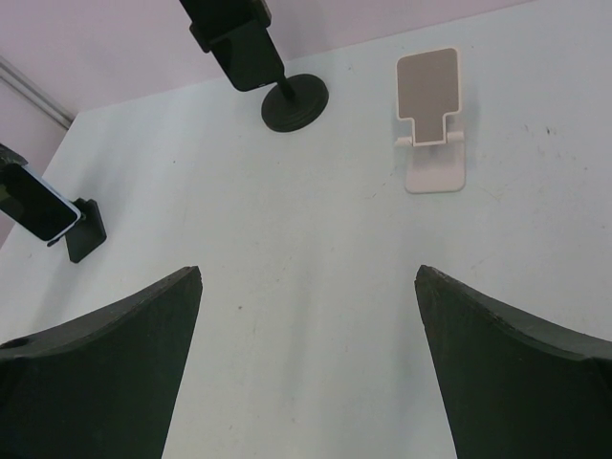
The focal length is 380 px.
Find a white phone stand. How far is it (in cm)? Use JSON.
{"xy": [427, 76], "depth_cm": 38.0}
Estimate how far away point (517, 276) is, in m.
0.357
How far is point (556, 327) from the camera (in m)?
0.085
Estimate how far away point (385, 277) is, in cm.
40.6
